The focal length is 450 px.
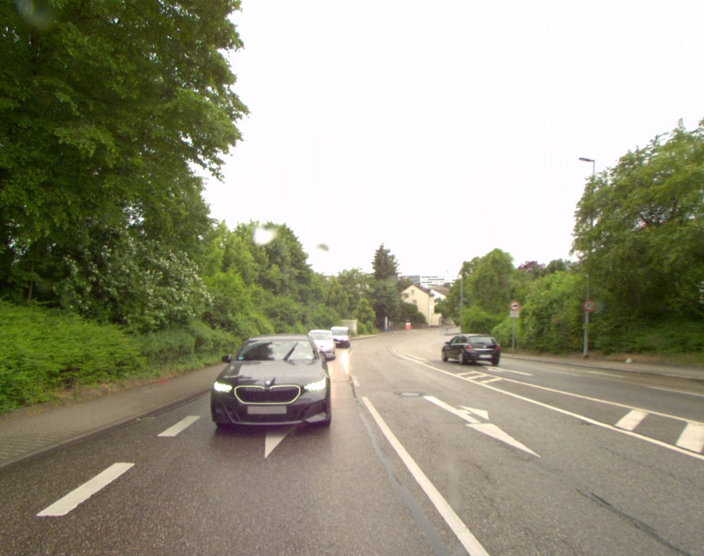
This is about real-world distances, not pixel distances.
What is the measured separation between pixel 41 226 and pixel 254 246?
3891cm

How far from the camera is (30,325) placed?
9.21 m

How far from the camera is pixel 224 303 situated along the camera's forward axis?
23948mm

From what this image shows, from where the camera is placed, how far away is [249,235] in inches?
1859

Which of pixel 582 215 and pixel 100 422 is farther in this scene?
pixel 582 215

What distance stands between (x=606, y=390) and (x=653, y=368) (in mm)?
8204

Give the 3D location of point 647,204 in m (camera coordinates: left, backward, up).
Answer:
(-11.59, -19.69, 2.73)

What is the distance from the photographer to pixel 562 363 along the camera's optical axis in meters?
23.1

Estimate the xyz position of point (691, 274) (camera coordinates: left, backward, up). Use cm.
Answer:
(-1210, -1769, -2)

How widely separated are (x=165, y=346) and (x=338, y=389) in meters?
5.24

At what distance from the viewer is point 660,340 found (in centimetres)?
2018

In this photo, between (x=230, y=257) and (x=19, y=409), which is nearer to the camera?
(x=19, y=409)

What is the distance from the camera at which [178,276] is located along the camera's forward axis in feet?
50.9

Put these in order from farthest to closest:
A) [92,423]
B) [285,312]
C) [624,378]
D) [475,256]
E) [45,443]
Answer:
[475,256] → [285,312] → [624,378] → [92,423] → [45,443]

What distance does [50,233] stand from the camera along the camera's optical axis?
10298 mm

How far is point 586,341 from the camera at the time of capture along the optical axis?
24.8 metres

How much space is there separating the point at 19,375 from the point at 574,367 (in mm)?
21937

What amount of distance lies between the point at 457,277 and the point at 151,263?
203ft

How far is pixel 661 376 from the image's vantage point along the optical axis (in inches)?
661

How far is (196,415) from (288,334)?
2628 cm

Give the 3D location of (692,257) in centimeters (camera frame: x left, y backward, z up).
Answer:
(-1206, -1765, 57)

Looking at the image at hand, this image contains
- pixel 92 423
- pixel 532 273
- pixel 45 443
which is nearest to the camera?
pixel 45 443
